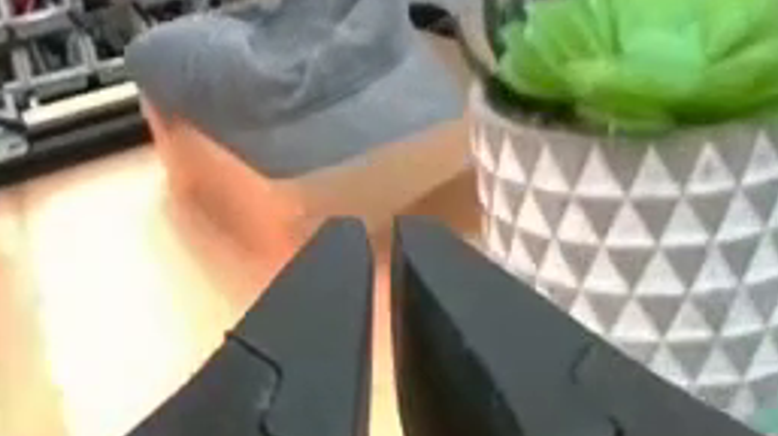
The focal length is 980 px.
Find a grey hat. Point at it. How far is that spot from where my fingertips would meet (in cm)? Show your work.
Where the fingertips would meet: pixel (368, 254), depth ≈ 10.9 cm
Grey hat: pixel (301, 71), depth ≈ 57.1 cm
Forward = object depth - fingertip depth = 57.1 - 10.9 = 46.2 cm
Right of the fingertips ≈ 0.5 cm
Down from the fingertips ≈ -2.9 cm
Total distance = sqrt(forward^2 + right^2 + down^2) = sqrt(46.2^2 + 0.5^2 + (-2.9)^2) = 46.3 cm
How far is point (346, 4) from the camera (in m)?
0.610
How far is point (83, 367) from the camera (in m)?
0.483
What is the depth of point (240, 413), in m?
0.063
